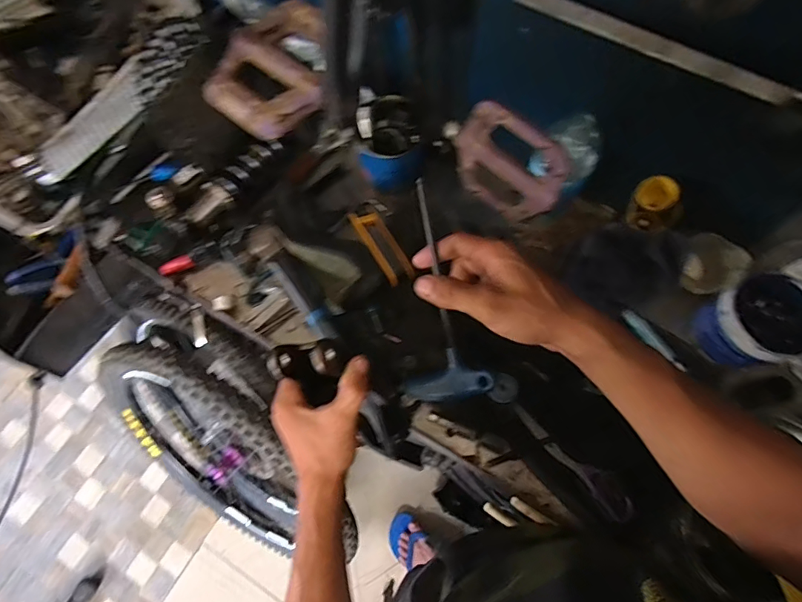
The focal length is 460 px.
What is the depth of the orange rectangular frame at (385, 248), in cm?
64.9
